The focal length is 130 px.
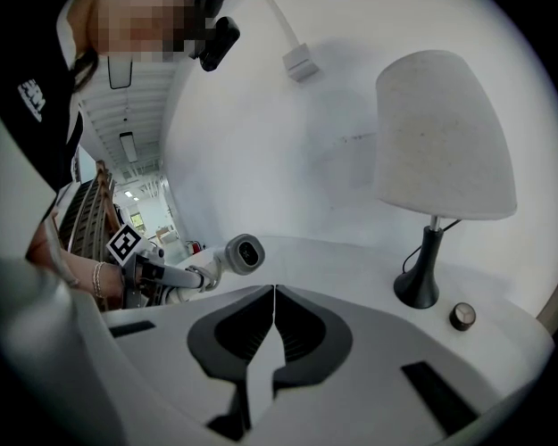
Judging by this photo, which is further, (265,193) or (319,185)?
(265,193)

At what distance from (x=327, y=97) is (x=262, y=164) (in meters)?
0.341

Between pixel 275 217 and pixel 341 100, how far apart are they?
1.579 feet

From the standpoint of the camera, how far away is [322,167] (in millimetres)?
375

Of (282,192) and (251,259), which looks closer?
(251,259)

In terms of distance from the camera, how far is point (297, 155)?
41.2cm

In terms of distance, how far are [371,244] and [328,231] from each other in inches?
5.77

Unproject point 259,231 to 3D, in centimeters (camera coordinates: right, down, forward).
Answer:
(-10.6, 4.6, 72.4)

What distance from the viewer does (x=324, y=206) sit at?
0.422 m

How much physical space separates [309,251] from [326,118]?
411 millimetres

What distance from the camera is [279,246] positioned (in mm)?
531

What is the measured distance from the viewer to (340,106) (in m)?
0.267

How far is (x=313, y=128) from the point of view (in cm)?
33.9

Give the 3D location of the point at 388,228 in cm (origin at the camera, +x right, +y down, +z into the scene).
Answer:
(29.9, 1.7, 31.0)

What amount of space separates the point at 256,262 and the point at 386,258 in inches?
13.22

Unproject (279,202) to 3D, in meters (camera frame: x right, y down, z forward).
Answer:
(0.004, -0.086, 0.544)

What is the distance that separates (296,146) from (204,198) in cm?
99.6

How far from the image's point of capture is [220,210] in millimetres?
951

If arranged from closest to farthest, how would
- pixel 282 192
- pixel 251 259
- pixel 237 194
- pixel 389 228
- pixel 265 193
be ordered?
pixel 251 259 → pixel 389 228 → pixel 282 192 → pixel 265 193 → pixel 237 194

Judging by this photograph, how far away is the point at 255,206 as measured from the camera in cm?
66.2

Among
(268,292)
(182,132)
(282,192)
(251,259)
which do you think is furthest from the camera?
(182,132)

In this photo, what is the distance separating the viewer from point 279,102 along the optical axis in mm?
364
